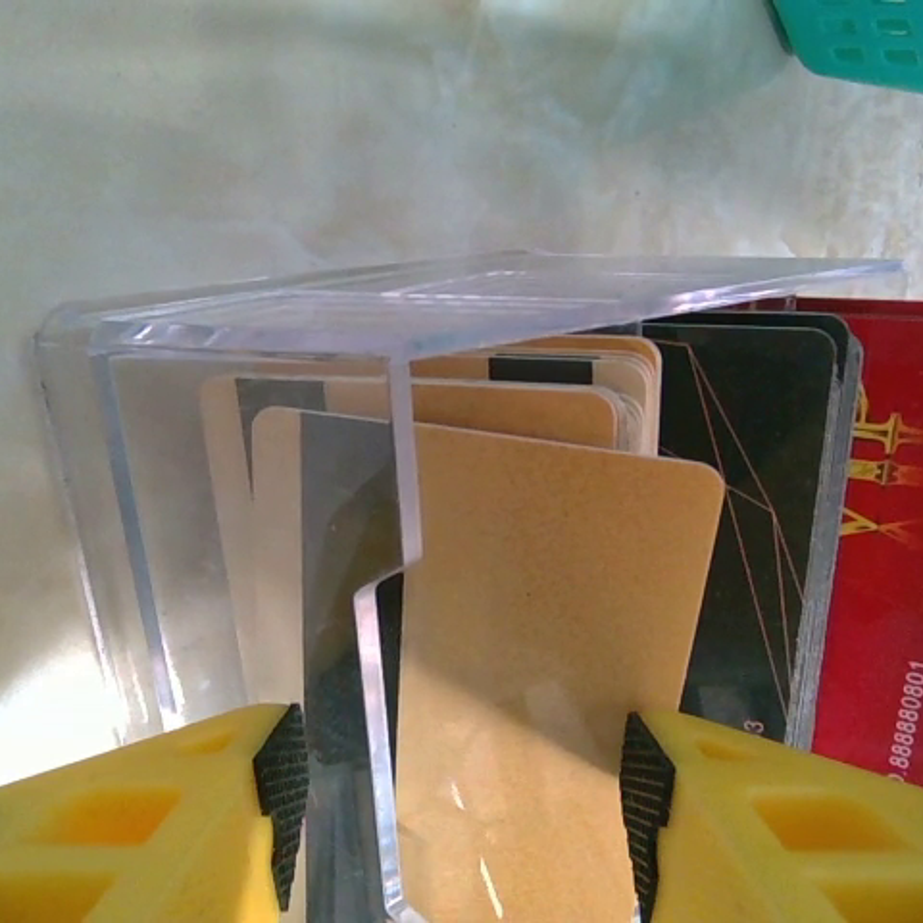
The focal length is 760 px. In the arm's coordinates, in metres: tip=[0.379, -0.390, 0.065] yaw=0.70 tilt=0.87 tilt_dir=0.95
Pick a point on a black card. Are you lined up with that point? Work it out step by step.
Black card: at (748, 393)
Going straight down, the gripper lands at: (466, 744)
Error right in the image ~ 0.033 m
Error up in the image ~ 0.042 m
Image right, in the arm's axes = (cos(yaw), sin(yaw)) = (cos(0.70), sin(0.70)) = (0.765, 0.644)
Image up, in the arm's axes = (-sin(yaw), cos(yaw)) = (-0.644, 0.765)
Move = error right * image right + error up * image up = 0.033 * (0.765, 0.644) + 0.042 * (-0.644, 0.765) = (-0.002, 0.053) m
Target = tip + move = (0.379, -0.390) + (-0.002, 0.053) = (0.377, -0.337) m
Length of the move = sqrt((-0.002)**2 + 0.053**2) = 0.053 m
Lined up (within 0.02 m)? 0.053 >= 0.02, so no
